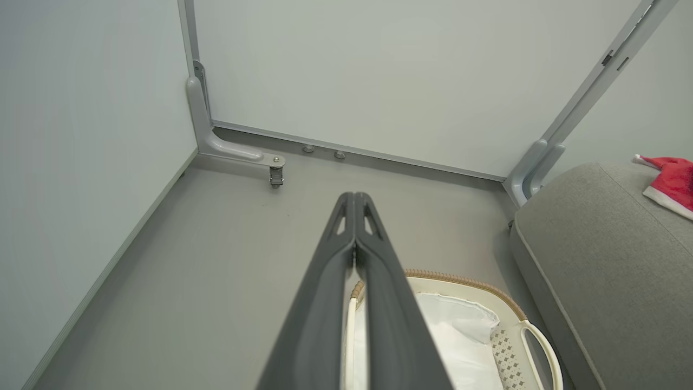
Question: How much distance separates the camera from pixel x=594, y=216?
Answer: Pixel x=594, y=216 sits about 461 millimeters away.

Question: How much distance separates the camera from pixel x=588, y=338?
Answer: Pixel x=588, y=338 sits about 426 millimeters away.

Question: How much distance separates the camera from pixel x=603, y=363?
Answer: Pixel x=603, y=363 sits about 394 millimeters away.

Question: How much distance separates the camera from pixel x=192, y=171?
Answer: Pixel x=192, y=171 sits about 690 millimeters away.

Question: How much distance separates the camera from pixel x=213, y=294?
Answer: Pixel x=213, y=294 sits about 486 millimeters away.

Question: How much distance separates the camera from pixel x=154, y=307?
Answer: Pixel x=154, y=307 sits about 446 millimeters away.

